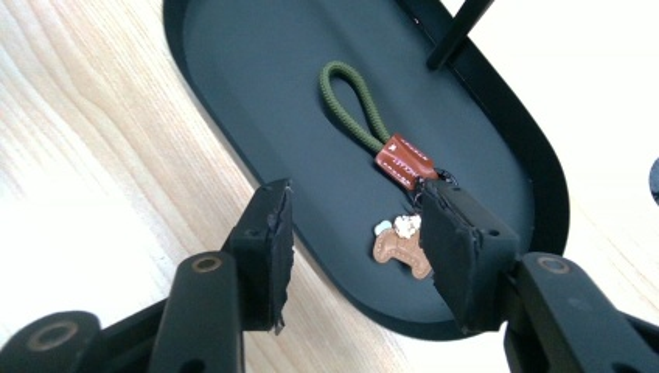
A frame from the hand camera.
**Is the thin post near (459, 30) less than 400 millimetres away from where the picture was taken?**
yep

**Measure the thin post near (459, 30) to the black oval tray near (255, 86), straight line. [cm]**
Estimated: 13.1 centimetres.

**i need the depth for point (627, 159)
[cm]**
It's roughly 23.3 centimetres from the lens.

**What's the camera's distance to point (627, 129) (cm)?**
23.6 centimetres, roughly.

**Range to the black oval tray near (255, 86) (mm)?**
227 millimetres or so.

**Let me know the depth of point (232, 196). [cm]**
21.7 centimetres, roughly.

